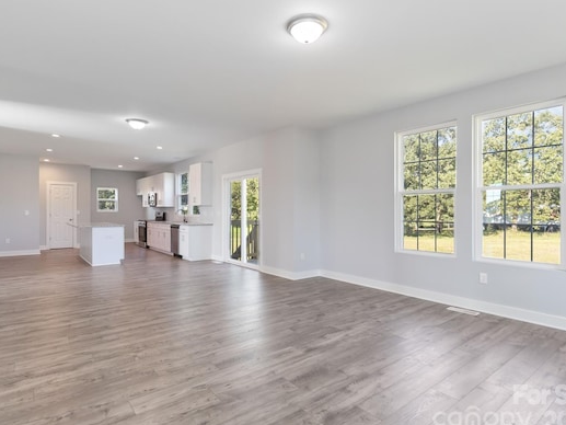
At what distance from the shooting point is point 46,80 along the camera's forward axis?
12.1ft

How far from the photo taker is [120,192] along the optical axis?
39.5 feet

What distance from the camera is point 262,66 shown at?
3403 mm

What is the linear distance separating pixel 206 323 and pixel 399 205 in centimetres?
315

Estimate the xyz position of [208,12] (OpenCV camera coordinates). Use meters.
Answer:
(-0.55, -1.48, 2.48)

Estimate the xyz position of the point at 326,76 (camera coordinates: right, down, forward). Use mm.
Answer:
(476, -1490, 3684)

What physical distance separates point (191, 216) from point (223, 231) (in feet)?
6.41

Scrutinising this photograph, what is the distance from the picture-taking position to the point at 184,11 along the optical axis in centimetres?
247

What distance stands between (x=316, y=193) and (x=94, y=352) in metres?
4.25

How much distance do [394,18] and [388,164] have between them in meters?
2.62

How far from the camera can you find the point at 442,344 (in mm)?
2993

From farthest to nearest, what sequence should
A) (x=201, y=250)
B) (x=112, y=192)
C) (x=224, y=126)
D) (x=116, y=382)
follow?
(x=112, y=192) → (x=201, y=250) → (x=224, y=126) → (x=116, y=382)

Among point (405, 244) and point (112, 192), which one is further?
point (112, 192)

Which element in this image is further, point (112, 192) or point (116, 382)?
point (112, 192)

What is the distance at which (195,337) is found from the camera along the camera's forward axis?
10.2 ft

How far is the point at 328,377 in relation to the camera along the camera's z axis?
2.39m

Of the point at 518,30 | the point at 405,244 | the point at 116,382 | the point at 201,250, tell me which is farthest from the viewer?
the point at 201,250

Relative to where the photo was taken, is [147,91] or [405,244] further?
[405,244]

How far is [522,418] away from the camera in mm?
1951

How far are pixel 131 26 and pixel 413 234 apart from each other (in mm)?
4141

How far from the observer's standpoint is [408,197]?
4867mm

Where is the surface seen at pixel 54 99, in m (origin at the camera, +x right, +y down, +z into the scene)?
(-2.99, -1.48, 4.31)

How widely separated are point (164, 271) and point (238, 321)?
11.7 ft
